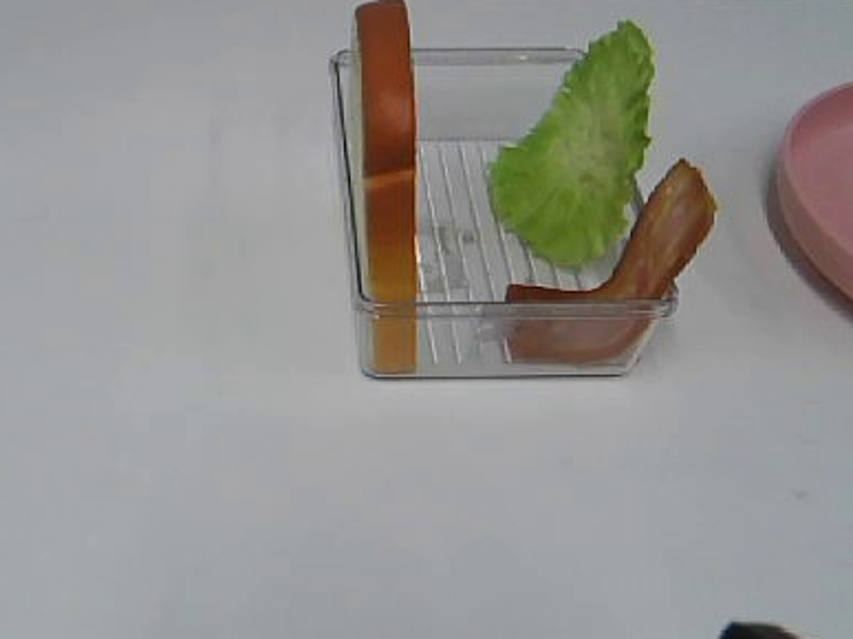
The width across the slice @ (386, 159) works out to 2.0 centimetres.
Measured along its longest side, the slice @ (386, 159) is about 15.3 centimetres.
The straight-line distance between the lettuce @ (563, 183) and the slice @ (386, 159) is 17.0 centimetres.
